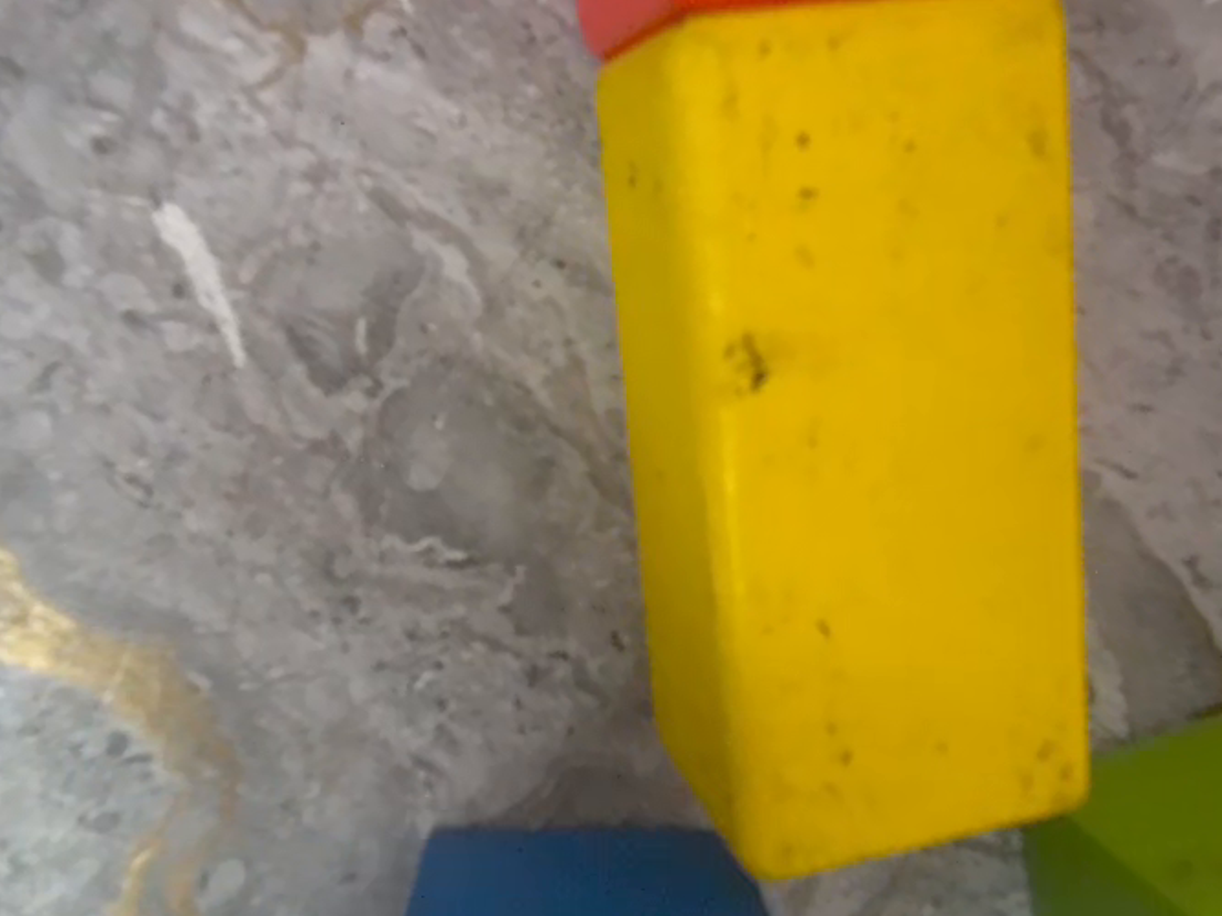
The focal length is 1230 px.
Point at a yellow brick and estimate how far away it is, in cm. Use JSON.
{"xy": [836, 156], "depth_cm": 8.5}
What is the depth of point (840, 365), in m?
0.087
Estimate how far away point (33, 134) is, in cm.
10.1
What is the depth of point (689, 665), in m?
0.100
